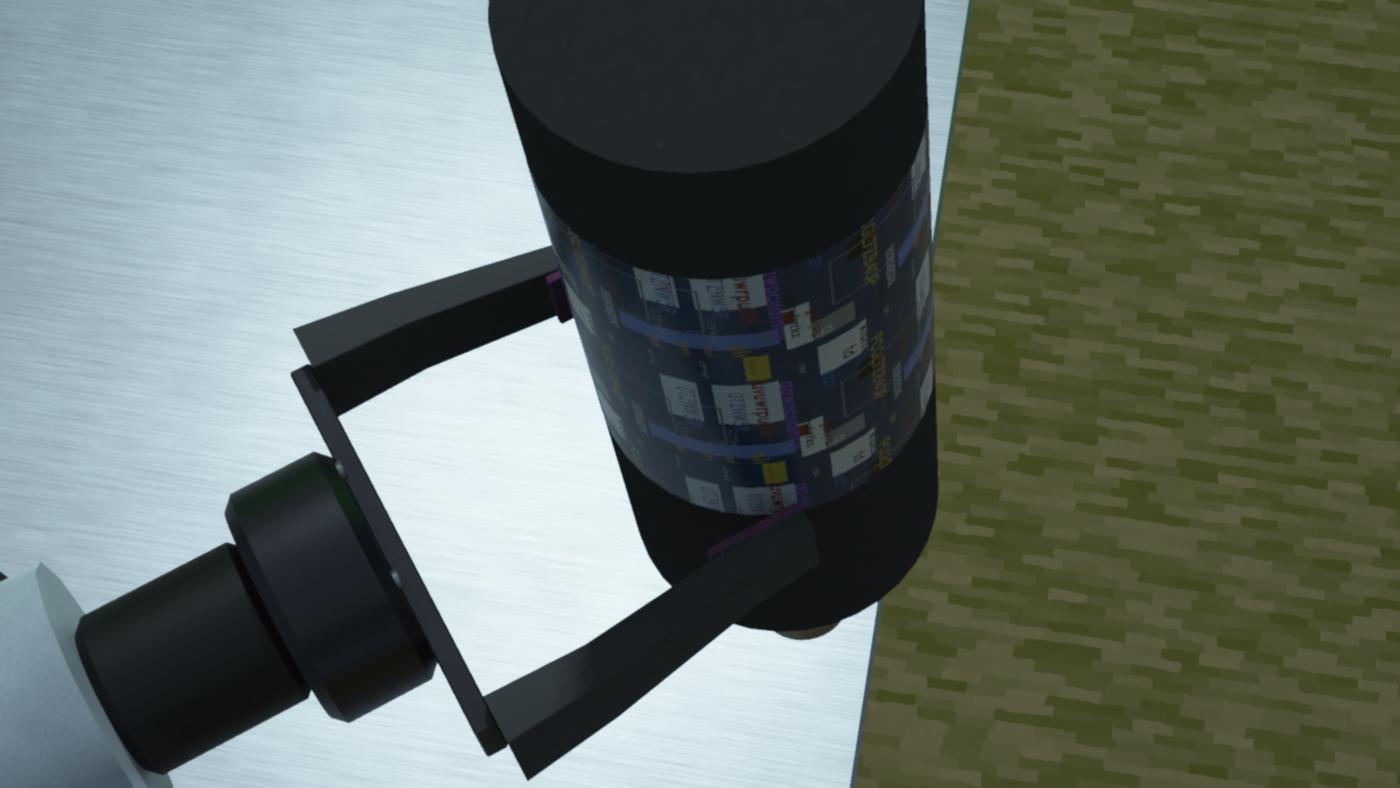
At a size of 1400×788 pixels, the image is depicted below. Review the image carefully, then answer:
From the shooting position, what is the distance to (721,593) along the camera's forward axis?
0.560 m

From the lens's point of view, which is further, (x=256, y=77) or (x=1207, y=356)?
(x=1207, y=356)

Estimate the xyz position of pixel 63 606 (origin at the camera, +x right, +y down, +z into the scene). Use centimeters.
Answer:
(-15.8, 5.3, 57.6)

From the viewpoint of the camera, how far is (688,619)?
557 mm

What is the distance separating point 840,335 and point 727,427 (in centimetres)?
4.2

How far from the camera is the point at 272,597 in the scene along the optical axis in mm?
550

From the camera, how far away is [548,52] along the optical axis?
46.1cm

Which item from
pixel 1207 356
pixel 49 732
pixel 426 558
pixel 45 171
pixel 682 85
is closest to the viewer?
pixel 682 85

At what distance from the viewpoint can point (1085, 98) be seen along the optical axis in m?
2.118

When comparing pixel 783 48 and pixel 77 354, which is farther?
pixel 77 354

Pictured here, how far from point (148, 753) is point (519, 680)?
92 millimetres

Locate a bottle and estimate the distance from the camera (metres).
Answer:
(746,268), 0.475 metres

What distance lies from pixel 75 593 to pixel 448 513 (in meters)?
0.149

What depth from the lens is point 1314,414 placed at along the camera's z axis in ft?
6.375

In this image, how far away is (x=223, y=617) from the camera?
558mm

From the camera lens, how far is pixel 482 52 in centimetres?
105.1

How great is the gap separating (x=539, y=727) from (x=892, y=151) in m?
0.168

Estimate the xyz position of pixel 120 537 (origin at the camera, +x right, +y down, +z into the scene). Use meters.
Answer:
(-0.231, 0.057, 0.922)
